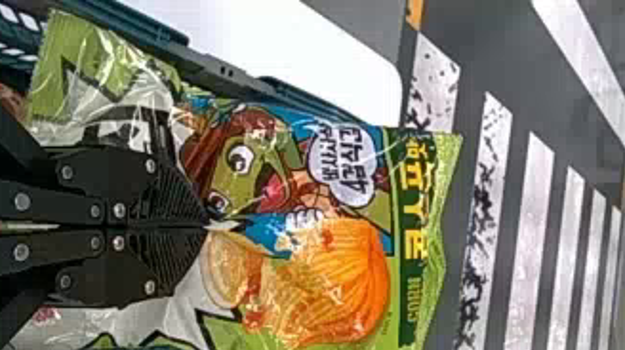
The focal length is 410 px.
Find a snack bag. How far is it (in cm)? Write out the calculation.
Position in the image: (305, 297)
Edges: (196, 349), (256, 103)
Apparent span = sqrt((256 - 196)^2 + (349 - 103)^2) = 253 px
Real span ≈ 15.3 cm
Distance from the camera = focal length * real span / apparent span = 410 * 15.3 / 253 = 24.8 cm
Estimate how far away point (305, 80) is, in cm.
53.0
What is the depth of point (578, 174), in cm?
392.6
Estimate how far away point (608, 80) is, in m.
4.604
